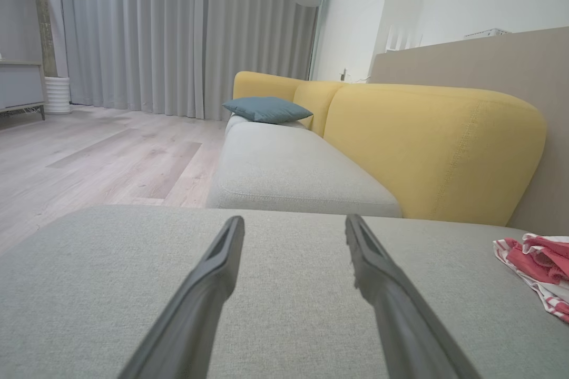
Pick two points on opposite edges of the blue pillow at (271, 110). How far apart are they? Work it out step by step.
Physical span ≈ 56.0 cm
Endpoints: (229, 110), (307, 110)
Span in the image = 307 - 229 = 78 px
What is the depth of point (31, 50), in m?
2.361
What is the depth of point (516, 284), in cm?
37.3
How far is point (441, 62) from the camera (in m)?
1.145
